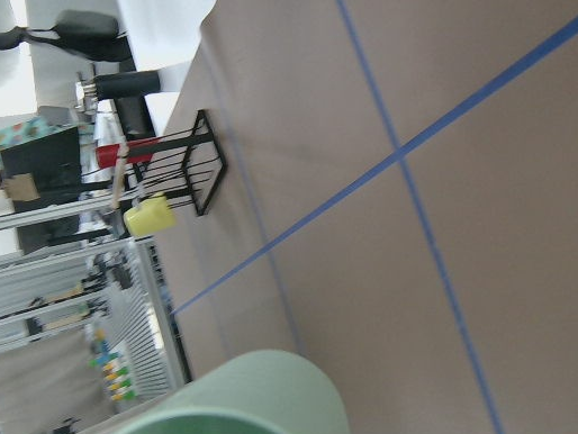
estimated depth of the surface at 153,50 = 1577 mm
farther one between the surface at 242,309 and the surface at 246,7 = the surface at 242,309
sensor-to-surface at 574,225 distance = 388 mm
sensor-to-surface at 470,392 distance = 534 mm
